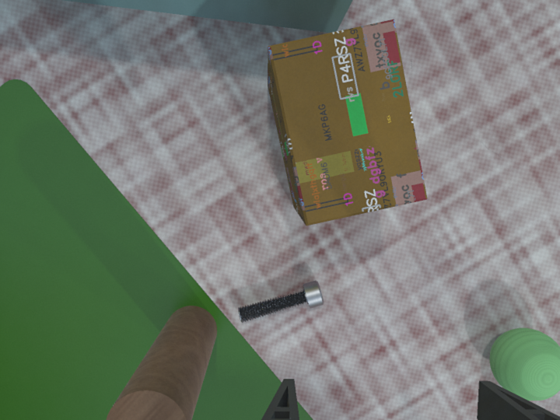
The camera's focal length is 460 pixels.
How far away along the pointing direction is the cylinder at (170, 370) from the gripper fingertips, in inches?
About 1.1 inches.
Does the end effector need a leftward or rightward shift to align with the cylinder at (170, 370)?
Left for the cylinder at (170, 370).
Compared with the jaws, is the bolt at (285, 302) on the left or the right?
Left, judging by the image.
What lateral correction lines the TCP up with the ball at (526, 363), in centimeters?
8.2 centimeters to the right.
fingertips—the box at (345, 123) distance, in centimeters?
8.5 centimeters.
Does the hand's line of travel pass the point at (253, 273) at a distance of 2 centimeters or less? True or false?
false
